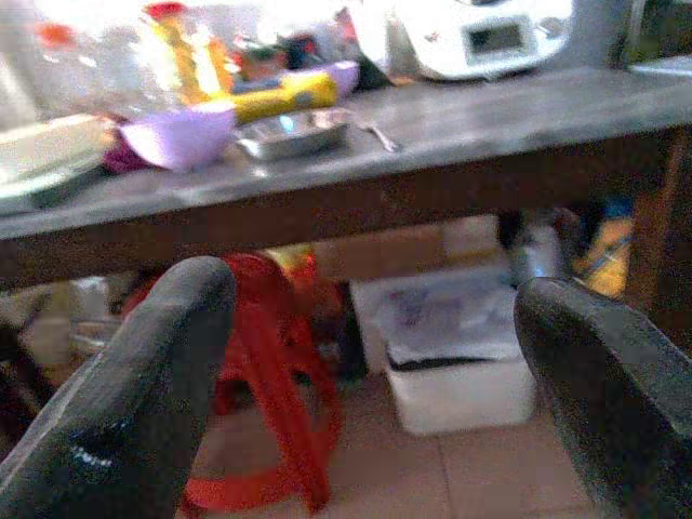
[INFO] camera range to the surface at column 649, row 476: 6.1 cm
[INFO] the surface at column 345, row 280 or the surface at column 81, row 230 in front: The surface at column 81, row 230
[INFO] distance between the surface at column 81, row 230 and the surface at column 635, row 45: 103.9 cm
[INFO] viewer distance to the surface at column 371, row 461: 93.0 cm
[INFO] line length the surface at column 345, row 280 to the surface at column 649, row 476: 97.6 cm
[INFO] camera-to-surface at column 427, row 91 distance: 77.2 cm
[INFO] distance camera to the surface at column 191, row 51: 93.9 cm
